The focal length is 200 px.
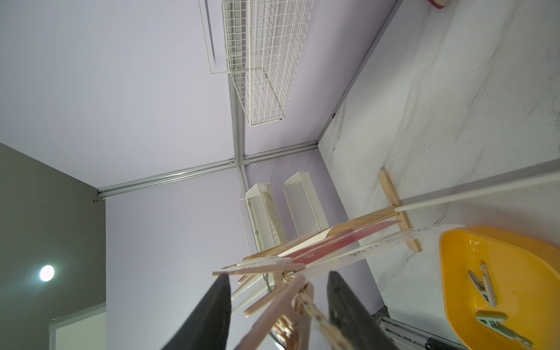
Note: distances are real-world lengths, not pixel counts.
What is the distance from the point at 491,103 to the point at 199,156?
2.686ft

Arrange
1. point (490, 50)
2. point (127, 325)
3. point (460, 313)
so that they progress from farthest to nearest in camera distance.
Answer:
point (127, 325) > point (460, 313) > point (490, 50)

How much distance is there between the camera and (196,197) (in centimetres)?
83.6

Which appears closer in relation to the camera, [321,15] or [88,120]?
[321,15]

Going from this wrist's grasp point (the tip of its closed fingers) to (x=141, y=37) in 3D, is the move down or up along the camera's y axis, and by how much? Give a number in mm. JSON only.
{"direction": "up", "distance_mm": 282}

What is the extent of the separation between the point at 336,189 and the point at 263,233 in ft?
1.212

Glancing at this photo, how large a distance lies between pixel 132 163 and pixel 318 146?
2.512 feet

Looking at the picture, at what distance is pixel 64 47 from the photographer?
33.9 centimetres

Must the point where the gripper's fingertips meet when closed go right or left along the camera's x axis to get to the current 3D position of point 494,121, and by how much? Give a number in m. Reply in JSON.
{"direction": "right", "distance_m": 0.376}

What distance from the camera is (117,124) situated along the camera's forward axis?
1.703 feet

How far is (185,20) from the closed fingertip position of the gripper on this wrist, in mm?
445

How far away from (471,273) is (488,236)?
14.8 cm

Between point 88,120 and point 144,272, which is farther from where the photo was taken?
point 144,272

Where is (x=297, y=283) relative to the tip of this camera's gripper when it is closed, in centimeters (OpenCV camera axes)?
(1.0, 0.3, 0.4)

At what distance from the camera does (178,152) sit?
0.722m

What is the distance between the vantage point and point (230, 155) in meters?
0.866

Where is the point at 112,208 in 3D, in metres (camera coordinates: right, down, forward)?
(-0.644, 0.136, 0.769)

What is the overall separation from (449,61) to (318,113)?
0.445m

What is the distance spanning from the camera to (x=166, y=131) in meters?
0.603

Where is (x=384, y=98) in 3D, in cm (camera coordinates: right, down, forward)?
(29.6, -18.6, 53.9)

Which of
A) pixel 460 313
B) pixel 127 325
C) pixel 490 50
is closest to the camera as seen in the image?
pixel 490 50

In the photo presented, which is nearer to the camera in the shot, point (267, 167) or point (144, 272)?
point (144, 272)

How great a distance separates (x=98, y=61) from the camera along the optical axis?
37.5 cm

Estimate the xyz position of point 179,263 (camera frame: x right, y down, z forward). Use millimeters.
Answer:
(-364, 323, 734)

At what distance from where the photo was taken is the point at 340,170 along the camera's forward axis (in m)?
0.816

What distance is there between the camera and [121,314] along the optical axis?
2.142 ft

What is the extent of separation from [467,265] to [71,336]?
1.288m
